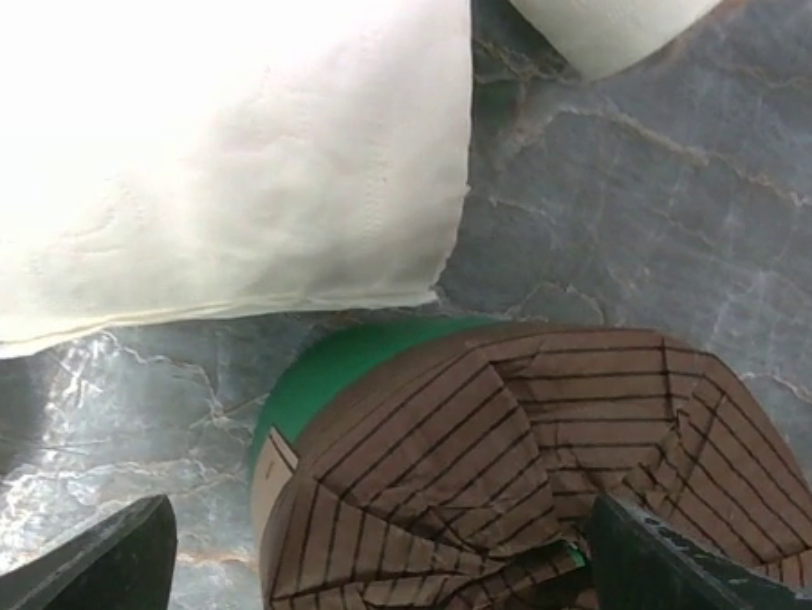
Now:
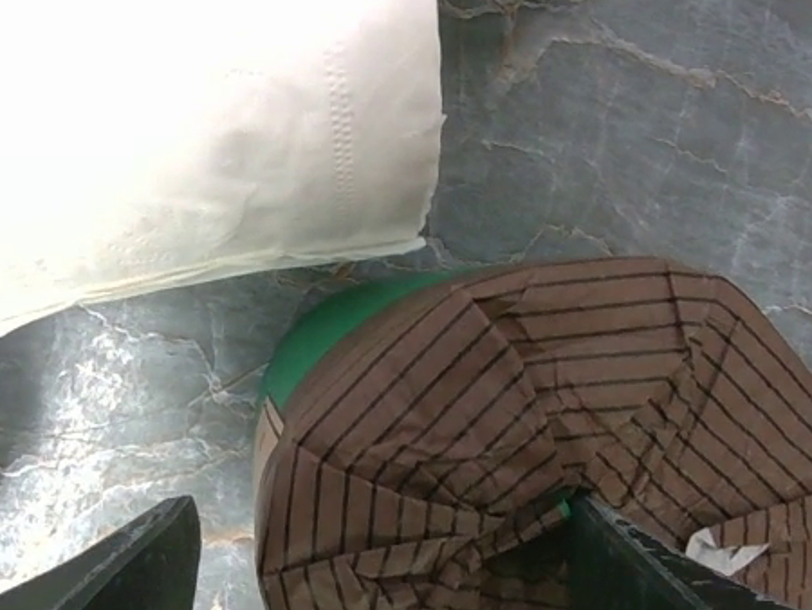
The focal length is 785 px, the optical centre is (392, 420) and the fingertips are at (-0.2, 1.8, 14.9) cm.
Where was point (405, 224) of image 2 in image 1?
[420, 280]
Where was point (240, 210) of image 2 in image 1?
[270, 257]
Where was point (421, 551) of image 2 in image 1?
[425, 585]
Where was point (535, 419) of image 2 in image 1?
[536, 475]
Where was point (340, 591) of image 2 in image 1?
out of view
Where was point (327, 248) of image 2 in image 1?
[345, 295]
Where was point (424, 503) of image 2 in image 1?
[432, 543]
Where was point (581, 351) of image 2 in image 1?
[581, 414]
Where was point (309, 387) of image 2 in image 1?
[325, 426]
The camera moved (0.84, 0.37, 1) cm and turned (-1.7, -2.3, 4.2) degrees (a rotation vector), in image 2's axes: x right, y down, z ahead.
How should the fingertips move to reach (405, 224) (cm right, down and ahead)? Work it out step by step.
In image 1: (420, 280)
Lens distortion: small
Corrected for the turn = (420, 280) rotated by (1.7, 2.3, -4.2) degrees = (441, 253)
Shift in x = 441 - 405 = 36 px
Pixels from centre = 441 - 392 = 49 px
Depth = (focal length · move right - pixels from centre · move ahead) / shift = (785 · 0.84 - 49 · 1) / 36 = (659.4 - 49) / 36 = 610.4 / 36 = 17.0 cm
Right of the camera = (x - centre x) · depth / focal length = (405 - 392) · 17.0 / 785 = 0.3 cm
Down from the camera = (y - centre y) · depth / focal length = (224 - 420) · 17.0 / 785 = -4.2 cm
From the fingertips = (right, down, depth) - fingertips = (0.3, -4.2, 17.0) - (-0.2, 1.8, 14.9) = (0.5, -6.0, 2.1) cm
Would the fingertips close on that exact spot? no
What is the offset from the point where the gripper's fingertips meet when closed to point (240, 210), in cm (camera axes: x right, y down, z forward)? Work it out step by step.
In image 1: (270, 257)
Lens distortion: small
Corrected for the turn = (270, 257) rotated by (1.7, 2.3, -4.2) degrees = (289, 242)
Shift in x = 289 - 240 = 49 px
Pixels from centre = 289 - 392 = -103 px
Depth = (focal length · move right - pixels from centre · move ahead) / shift = (785 · 0.84 - (-103) · 1) / 49 = (659.4 - (-103)) / 49 = 762.4 / 49 = 15.6 cm
Right of the camera = (x - centre x) · depth / focal length = (240 - 392) · 15.6 / 785 = -3.0 cm
Down from the camera = (y - centre y) · depth / focal length = (210 - 420) · 15.6 / 785 = -4.2 cm
From the fingertips = (right, down, depth) - fingertips = (-3.0, -4.2, 15.6) - (-0.2, 1.8, 14.9) = (-2.8, -6.0, 0.7) cm
Would the fingertips close on that exact spot? no
